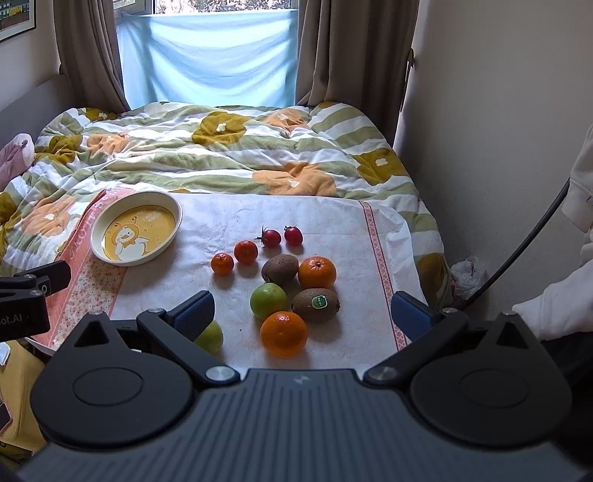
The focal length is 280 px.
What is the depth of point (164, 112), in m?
1.250
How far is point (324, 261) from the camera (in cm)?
42.1
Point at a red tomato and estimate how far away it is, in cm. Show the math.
Pixel: (245, 251)
Opposite edges: (233, 252), (258, 252)
Size in the image = 258 - 233 = 25 px
Physical size ≈ 4.1 cm
Depth = focal length * physical size / size in the image = 280 * 4.1 / 25 = 45.9 cm
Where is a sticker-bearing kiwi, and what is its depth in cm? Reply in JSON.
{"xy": [315, 304], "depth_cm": 37.3}
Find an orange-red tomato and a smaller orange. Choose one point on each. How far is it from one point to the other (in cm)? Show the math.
Orange-red tomato: at (222, 263), depth ≈ 42.4 cm
Smaller orange: at (317, 273), depth ≈ 41.0 cm
Difference in the image plane ≈ 14.8 cm
Depth difference = 42.4 - 41.0 = 1.4 cm
Distance = sqrt(difference in the image plane^2 + depth difference^2) = sqrt(14.8^2 + 1.4^2) = 14.9 cm
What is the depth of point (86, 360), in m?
0.049
